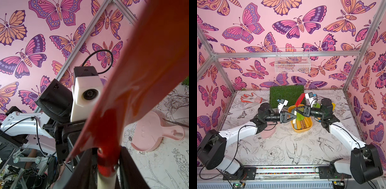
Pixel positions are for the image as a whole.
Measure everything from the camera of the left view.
For the fingers to line up with the pink dustpan located at (153, 132), the hand should shift 169 millimetres to the right.
Seen from the camera, the pink dustpan located at (153, 132) lies at a depth of 382 millimetres.
